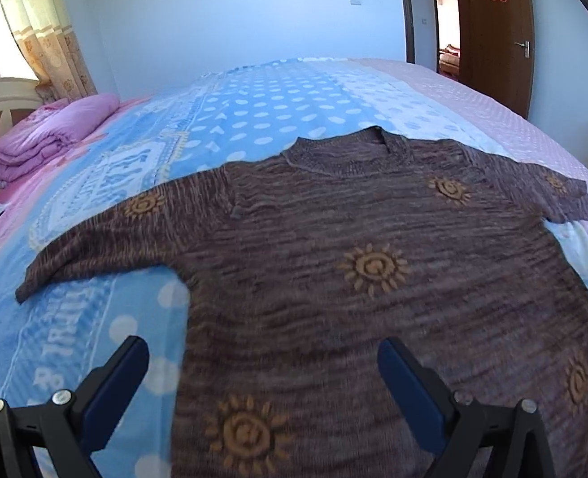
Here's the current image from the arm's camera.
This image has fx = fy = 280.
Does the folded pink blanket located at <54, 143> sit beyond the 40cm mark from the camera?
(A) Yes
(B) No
A
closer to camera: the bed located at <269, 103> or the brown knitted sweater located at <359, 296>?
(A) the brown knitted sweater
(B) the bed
A
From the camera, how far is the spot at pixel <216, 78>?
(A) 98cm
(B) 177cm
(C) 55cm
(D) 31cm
A
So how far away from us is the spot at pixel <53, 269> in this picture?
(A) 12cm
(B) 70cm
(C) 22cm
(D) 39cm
C
